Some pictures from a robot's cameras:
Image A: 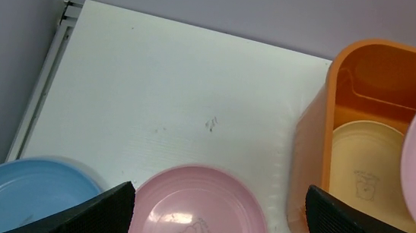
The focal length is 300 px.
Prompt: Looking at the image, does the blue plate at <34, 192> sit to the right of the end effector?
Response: nope

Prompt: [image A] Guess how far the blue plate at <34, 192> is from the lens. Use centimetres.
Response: It's about 39.8 cm away.

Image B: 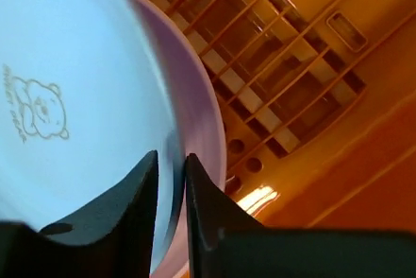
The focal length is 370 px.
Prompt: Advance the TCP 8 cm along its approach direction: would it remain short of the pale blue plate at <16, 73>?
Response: nope

